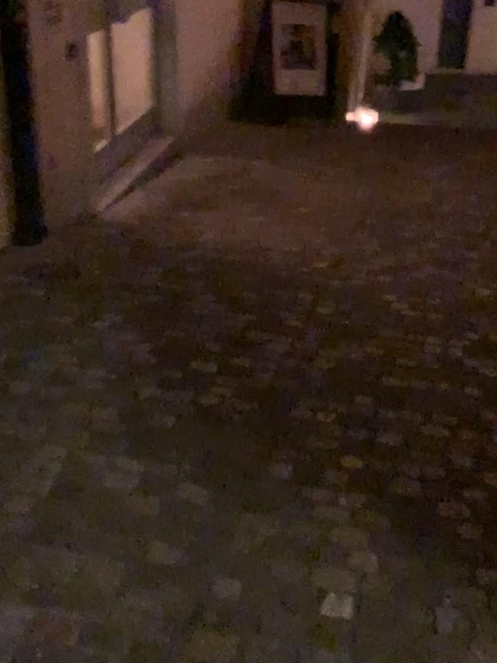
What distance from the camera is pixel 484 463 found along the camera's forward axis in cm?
275

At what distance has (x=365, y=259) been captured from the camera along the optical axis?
477 cm

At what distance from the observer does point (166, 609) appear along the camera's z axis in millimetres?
2010

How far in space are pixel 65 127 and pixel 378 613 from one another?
3453 millimetres

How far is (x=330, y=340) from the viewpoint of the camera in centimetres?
367

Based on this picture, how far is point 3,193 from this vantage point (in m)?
4.40

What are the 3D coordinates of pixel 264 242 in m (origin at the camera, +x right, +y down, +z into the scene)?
(0.08, -0.46, 4.94)

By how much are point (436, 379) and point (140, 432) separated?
117cm

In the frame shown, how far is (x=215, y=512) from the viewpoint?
2.39m

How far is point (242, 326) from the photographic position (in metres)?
3.73

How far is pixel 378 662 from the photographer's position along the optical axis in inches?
73.8

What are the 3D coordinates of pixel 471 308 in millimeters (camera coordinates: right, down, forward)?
(992, -101, 4153)

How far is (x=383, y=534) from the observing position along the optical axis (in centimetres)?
234

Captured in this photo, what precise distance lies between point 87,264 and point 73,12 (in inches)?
51.6

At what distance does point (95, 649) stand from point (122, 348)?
163cm

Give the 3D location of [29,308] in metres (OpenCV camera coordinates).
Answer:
(-0.85, -0.09, 3.72)
